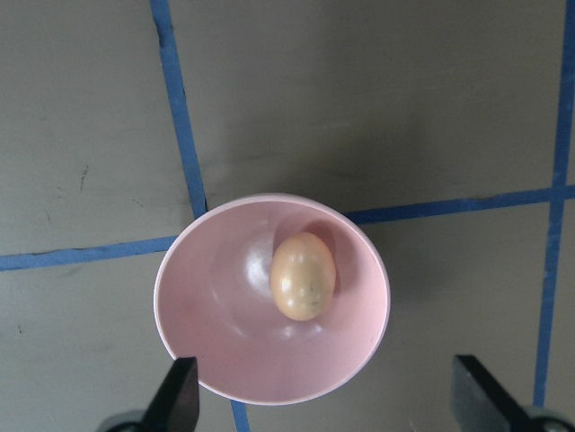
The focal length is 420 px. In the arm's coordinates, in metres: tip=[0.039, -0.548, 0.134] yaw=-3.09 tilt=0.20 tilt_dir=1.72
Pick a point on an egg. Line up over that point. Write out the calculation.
Egg: at (302, 272)
Spot straight below the gripper: (306, 262)
Error right in the picture ≈ -0.002 m
Error up in the picture ≈ -0.006 m
Picture right, in the arm's axes = (cos(yaw), sin(yaw)) = (cos(-3.09), sin(-3.09)) = (-0.999, -0.052)
Picture up, in the arm's axes = (-sin(yaw), cos(yaw)) = (0.052, -0.999)
Move = error right × picture right + error up × picture up = -0.002 × (-0.999, -0.052) + (-0.006) × (0.052, -0.999) = (0.002, 0.006) m
Target = tip + move = (0.039, -0.548) + (0.002, 0.006) = (0.041, -0.542) m
Length of the move = √(0.002² + 0.006²) = 0.006 m
Lined up before moving (within 0.02 m)? 0.006 < 0.02, so yes
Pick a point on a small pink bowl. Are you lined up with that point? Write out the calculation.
Small pink bowl: at (260, 357)
Spot straight below the gripper: (306, 262)
Error right in the picture ≈ -0.030 m
Error up in the picture ≈ -0.068 m
Picture right, in the arm's axes = (cos(yaw), sin(yaw)) = (cos(-3.09), sin(-3.09)) = (-0.999, -0.052)
Picture up, in the arm's axes = (-sin(yaw), cos(yaw)) = (0.052, -0.999)
Move = error right × picture right + error up × picture up = -0.030 × (-0.999, -0.052) + (-0.068) × (0.052, -0.999) = (0.026, 0.069) m
Target = tip + move = (0.039, -0.548) + (0.026, 0.069) = (0.065, -0.479) m
Length of the move = √(0.026² + 0.069²) = 0.074 m
Lined up (within 0.02 m)? 0.074 ≥ 0.02, so no
